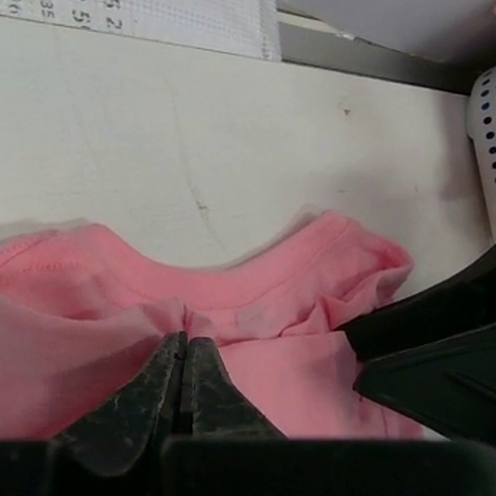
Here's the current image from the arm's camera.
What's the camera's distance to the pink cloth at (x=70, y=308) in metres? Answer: 0.169
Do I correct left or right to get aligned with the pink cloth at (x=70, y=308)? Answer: left
